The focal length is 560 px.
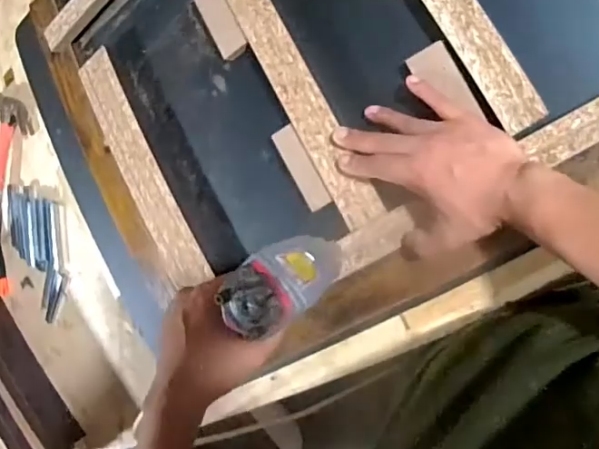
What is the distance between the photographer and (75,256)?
27.98 inches

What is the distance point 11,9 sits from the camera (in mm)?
705

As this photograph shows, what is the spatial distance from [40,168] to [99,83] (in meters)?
0.198

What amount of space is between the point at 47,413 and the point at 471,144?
2.294 ft

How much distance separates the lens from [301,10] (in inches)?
18.91

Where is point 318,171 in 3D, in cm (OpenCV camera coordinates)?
(1.7, -4.7, 49.2)

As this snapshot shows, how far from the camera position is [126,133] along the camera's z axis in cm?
57.9

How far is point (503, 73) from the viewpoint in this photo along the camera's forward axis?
0.408m

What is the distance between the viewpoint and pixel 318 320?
51.5 cm

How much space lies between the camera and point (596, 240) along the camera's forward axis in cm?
32.1

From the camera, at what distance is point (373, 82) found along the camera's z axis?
0.465m

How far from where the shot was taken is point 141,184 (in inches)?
22.89

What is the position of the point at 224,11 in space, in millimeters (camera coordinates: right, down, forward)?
(-77, -203, 507)

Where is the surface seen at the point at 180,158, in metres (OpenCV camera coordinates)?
(-0.125, -0.068, 0.573)
